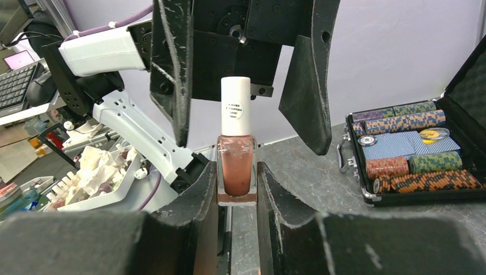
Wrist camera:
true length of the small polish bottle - 65 mm
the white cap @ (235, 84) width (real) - 14 mm
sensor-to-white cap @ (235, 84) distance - 125 mm
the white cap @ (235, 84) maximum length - 30 mm
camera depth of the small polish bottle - 121 mm
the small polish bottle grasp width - 19 mm
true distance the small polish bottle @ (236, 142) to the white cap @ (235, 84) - 30 mm
